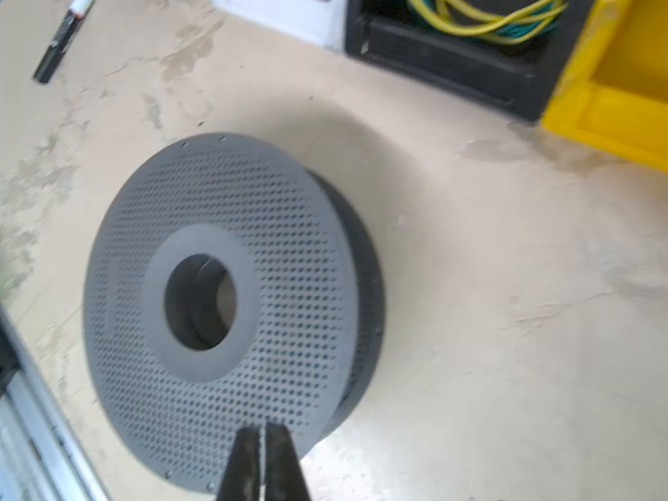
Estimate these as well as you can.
**Question:** Give me the range from the camera to pixel <31, 277>. [m] Digits only.
**Answer:** 0.402

**Question:** Seen from the camera, which is farther off, pixel <187, 369> or pixel <54, 10>?
**Answer:** pixel <54, 10>

**Question:** Pixel <530, 142>: more than 0.5 m from the lens or not? Return a boolean.
**Answer:** false

**Question:** What's the camera's distance to pixel <507, 18> (m)? Digits only.
**Answer:** 0.241

**Question:** What distance is pixel <590, 237> from the camera at (m)? Digits only.
**Answer:** 0.260

**Question:** In this picture, how far from the camera is pixel <496, 190> (m)? Digits only.
**Answer:** 0.275

